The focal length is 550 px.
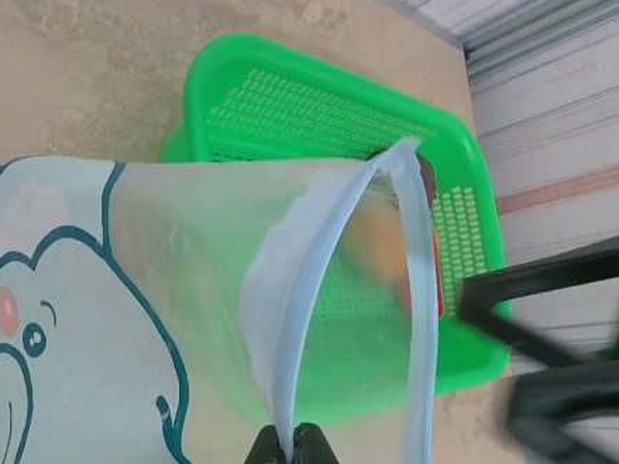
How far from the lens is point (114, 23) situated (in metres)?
0.418

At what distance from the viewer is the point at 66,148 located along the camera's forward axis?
368 mm

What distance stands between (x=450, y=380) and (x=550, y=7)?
60.6 centimetres

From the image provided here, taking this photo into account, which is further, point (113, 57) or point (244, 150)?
point (244, 150)

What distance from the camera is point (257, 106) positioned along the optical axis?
43.8cm

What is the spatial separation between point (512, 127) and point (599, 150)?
0.133 meters

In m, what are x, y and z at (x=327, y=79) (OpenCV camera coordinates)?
(0.014, -0.118, 0.437)

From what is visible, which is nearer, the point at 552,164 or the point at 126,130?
the point at 126,130

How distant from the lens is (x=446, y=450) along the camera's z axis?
605 mm

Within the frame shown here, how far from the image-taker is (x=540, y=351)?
184 millimetres

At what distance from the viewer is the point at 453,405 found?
2.084 feet

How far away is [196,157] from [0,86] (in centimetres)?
14.2

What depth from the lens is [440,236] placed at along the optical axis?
2.001 feet

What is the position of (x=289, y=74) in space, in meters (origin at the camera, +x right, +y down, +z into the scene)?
(-0.015, -0.117, 0.414)

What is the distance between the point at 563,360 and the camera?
0.179 m

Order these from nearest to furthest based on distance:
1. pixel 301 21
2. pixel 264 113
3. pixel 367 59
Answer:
1. pixel 264 113
2. pixel 301 21
3. pixel 367 59

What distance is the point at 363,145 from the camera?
0.555 meters

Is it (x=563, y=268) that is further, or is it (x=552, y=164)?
(x=552, y=164)

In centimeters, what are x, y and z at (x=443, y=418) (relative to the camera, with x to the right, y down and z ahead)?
(15.0, 20.9, 61.5)

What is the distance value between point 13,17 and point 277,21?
0.263 m

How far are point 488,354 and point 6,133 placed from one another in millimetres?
456

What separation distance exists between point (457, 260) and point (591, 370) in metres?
0.485

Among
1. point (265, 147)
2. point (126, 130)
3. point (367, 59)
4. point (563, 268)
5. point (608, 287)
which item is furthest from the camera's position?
point (608, 287)
